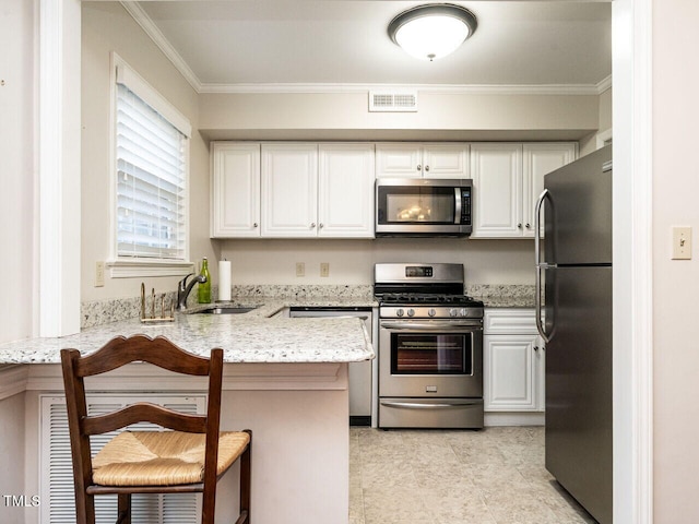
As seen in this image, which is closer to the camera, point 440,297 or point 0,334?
point 0,334

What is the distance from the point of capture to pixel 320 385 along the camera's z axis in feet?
4.62

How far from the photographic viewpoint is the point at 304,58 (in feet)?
9.01

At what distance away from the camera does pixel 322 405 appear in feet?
4.69

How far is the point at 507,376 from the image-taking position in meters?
3.18

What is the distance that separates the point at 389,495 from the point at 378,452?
518 mm

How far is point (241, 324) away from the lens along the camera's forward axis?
1764 mm

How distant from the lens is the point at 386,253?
3754 millimetres

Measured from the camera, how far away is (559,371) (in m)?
2.20

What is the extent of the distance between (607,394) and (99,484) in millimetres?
1851

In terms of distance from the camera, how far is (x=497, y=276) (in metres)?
3.76

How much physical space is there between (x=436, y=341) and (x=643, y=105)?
2.03m

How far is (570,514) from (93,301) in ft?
7.80

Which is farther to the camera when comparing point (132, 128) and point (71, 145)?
point (132, 128)

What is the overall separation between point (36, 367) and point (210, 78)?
235cm

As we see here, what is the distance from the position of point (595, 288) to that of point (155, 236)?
2.29 metres

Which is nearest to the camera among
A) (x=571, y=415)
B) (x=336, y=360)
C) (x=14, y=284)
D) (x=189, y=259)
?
(x=336, y=360)

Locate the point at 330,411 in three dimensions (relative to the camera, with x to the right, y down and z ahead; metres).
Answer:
(-0.06, 0.50, 1.43)

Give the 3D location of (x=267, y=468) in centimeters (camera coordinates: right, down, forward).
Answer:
(-28, 70, 144)

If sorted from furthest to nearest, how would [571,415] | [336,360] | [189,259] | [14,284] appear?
1. [189,259]
2. [571,415]
3. [14,284]
4. [336,360]

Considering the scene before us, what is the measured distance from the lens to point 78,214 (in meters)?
1.60

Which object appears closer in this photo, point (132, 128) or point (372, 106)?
point (132, 128)

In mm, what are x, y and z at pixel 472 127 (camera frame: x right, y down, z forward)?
(910, -998, 3158)
